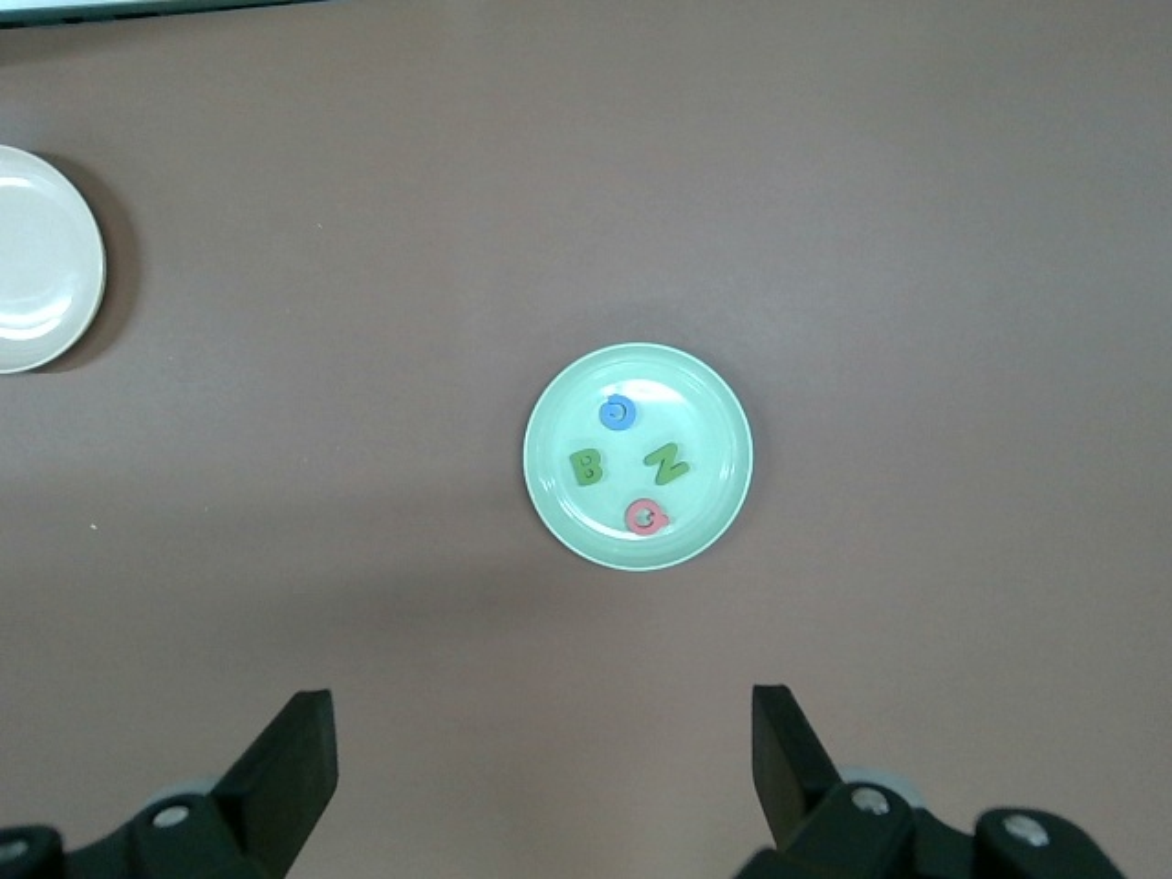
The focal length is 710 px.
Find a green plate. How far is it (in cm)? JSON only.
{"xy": [636, 438], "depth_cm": 63.3}
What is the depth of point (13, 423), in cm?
65.6
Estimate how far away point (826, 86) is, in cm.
60.9
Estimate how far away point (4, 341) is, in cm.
64.2
